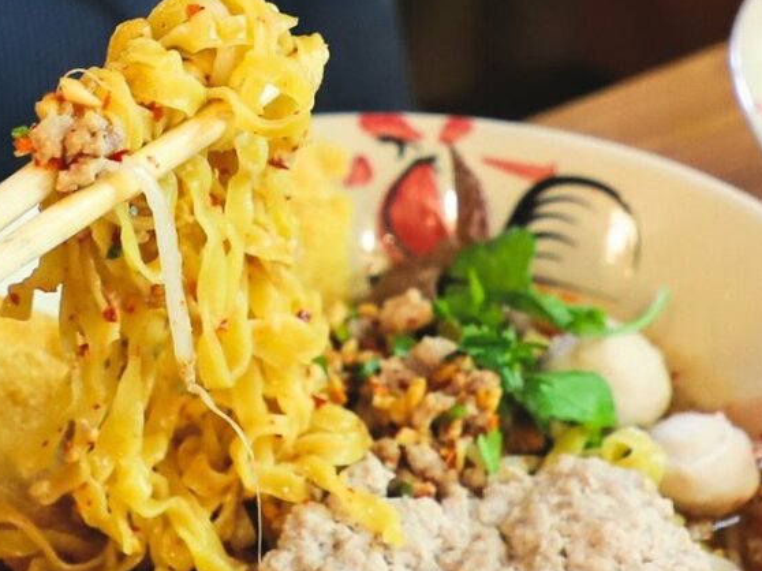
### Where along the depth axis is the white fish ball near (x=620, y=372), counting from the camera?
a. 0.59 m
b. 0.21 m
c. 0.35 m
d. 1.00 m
c. 0.35 m

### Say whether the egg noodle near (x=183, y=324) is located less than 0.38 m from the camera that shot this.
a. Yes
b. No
a. Yes

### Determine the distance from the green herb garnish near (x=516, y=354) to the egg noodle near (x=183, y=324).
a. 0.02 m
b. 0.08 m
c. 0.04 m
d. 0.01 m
b. 0.08 m

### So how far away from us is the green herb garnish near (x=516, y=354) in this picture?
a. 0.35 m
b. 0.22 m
a. 0.35 m

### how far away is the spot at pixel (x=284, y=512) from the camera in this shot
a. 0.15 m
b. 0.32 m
b. 0.32 m

